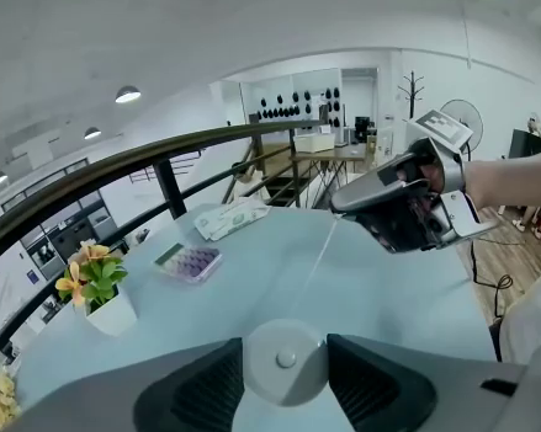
Prompt: How far into the scene is the spot at (324,328), counting from the camera in cm?
Response: around 20.7 cm

Prompt: Determine whether the spot at (148,111) or the point near (285,372) is closer to the camera.
Response: the point near (285,372)

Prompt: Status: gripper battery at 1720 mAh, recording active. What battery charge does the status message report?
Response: 1720 mAh

Prompt: Let me know the depth of the spot at (166,342). Use cm.
Response: around 21.1 cm

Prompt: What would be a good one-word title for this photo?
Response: Workspace

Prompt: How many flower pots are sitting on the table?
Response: There is one flower pot on the table.

Prompt: What's the depth to the spot at (305,292) in cm?
Response: around 26.8 cm

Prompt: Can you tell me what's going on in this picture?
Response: A hand-held gripper is over a pale blue table with a potted flower, a clear pack of purple items and a white packet on it, in a bright white room with a black railing.

